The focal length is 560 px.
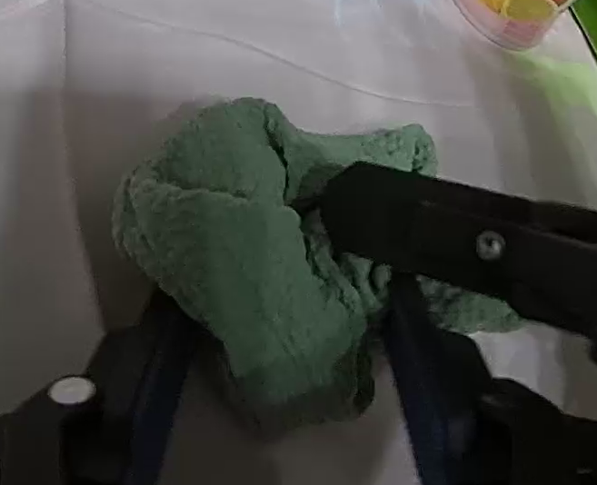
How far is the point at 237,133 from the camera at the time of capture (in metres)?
0.113

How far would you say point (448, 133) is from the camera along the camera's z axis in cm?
18.1

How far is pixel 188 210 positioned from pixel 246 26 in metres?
0.081

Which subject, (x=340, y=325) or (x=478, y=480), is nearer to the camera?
(x=478, y=480)

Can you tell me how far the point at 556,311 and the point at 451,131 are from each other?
12.2 centimetres

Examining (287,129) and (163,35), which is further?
(163,35)

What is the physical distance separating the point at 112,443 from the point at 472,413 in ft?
0.176

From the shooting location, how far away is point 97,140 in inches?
4.96

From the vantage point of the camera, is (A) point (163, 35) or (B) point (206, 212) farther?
(A) point (163, 35)

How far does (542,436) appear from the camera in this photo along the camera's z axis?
0.072 m

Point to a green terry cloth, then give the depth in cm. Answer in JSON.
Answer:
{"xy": [242, 242], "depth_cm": 10.2}

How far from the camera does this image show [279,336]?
103 millimetres

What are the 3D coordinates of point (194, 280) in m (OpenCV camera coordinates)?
(-0.019, 0.007, 0.102)

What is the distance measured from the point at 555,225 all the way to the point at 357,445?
0.077 metres

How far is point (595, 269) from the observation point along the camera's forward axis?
6.3cm

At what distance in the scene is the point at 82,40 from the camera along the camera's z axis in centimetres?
13.2

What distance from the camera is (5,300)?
105 mm

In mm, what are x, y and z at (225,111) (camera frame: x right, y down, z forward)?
(-15, -27, 115)
